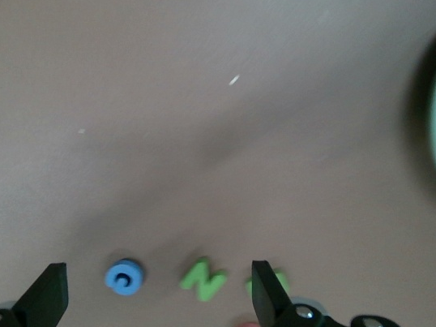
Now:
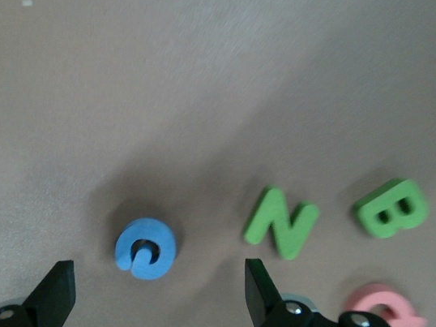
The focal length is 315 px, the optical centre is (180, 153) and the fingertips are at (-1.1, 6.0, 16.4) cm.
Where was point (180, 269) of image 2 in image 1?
[141, 292]
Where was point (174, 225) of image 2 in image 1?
[142, 268]
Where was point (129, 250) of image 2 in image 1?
[114, 277]
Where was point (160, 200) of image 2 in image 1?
[138, 253]
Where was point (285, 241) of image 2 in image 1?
[204, 291]
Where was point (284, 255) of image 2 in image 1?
[201, 298]
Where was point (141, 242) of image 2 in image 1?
[122, 274]
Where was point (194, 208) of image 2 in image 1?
[155, 262]
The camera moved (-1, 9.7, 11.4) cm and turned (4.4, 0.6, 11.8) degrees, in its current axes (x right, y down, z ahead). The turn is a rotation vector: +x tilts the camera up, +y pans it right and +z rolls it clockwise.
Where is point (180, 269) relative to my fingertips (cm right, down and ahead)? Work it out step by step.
Same point in image 1: (141, 292)
Lens distortion: small
Corrected for the turn = (141, 292) rotated by (-4.4, -0.6, -11.8) degrees = (169, 328)
Shift in y = 328 - 269 = 59 px
Pixels from centre = 328 - 153 = 175 px
Depth = (focal length × move down - pixels from centre × move ahead) / shift = (315 × 9.7 - 175 × 11.4) / 59 = (3055.5 - 1995) / 59 = 1060.5 / 59 = 18.0 cm
Right of the camera = (x - centre x) × depth / focal length = (180 - 180) × 18.0 / 315 = 0.0 cm
Down from the camera = (y - centre y) × depth / focal length = (269 - 153) × 18.0 / 315 = 6.6 cm
Offset = (right, down, depth) - fingertips = (0.0, 6.6, 18.0) - (-1.1, 6.0, 16.4) = (1.1, 0.6, 1.6) cm
Between the fingers? no
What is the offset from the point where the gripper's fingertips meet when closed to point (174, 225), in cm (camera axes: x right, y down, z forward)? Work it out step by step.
Same point in image 1: (142, 268)
Lens distortion: small
Corrected for the turn = (142, 268) rotated by (-4.4, -0.6, -11.8) degrees = (165, 302)
Shift in y = 302 - 225 = 77 px
Pixels from centre = 302 - 153 = 149 px
Depth = (focal length × move down - pixels from centre × move ahead) / shift = (315 × 9.7 - 149 × 11.4) / 77 = (3055.5 - 1698.6) / 77 = 1356.9 / 77 = 17.6 cm
Right of the camera = (x - centre x) × depth / focal length = (174 - 180) × 17.6 / 315 = -0.3 cm
Down from the camera = (y - centre y) × depth / focal length = (225 - 153) × 17.6 / 315 = 4.0 cm
Offset = (right, down, depth) - fingertips = (-0.3, 4.0, 17.6) - (-1.1, 6.0, 16.4) = (0.8, -2.0, 1.2) cm
Between the fingers? no
